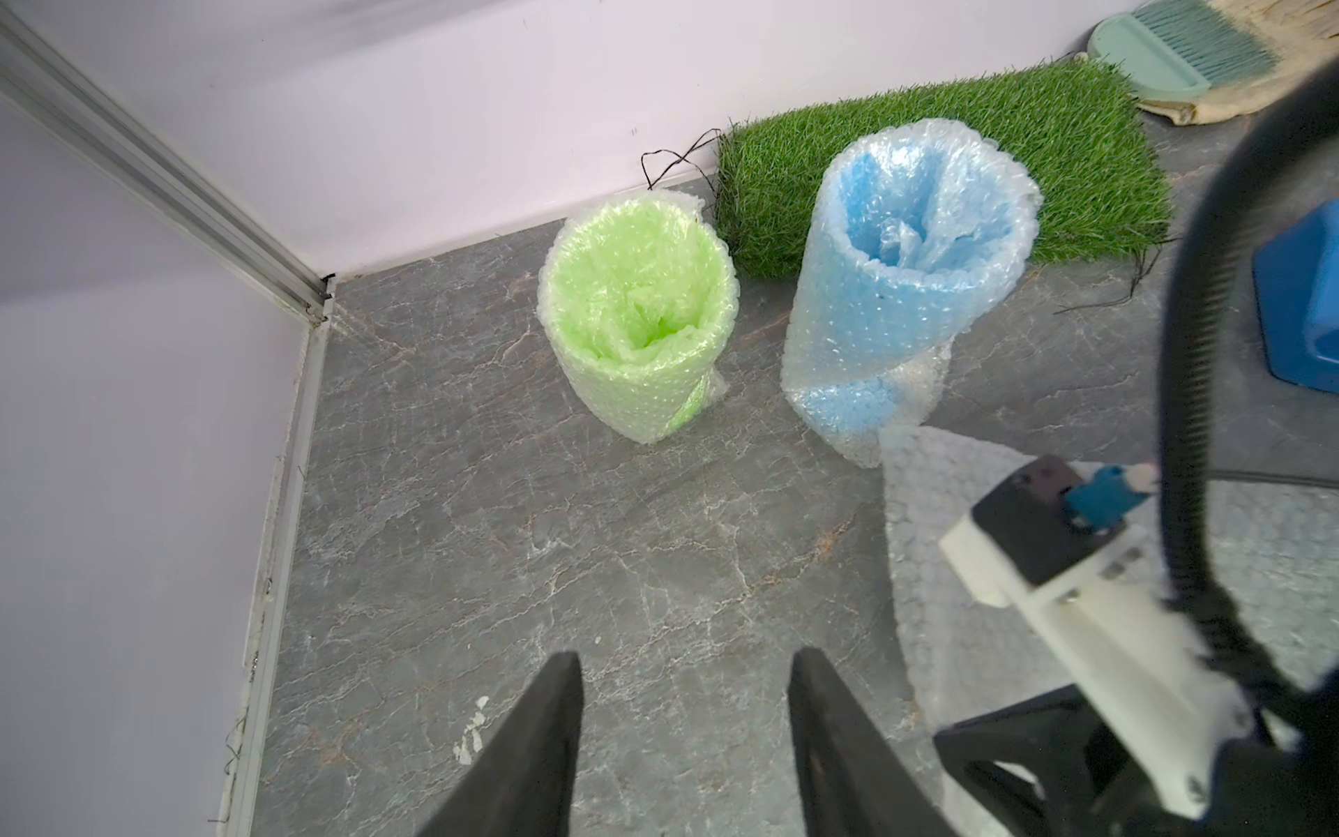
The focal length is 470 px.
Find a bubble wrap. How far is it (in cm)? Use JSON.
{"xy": [639, 286], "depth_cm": 24.8}
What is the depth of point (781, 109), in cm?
47.6
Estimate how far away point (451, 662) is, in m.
0.333
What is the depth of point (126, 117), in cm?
37.8
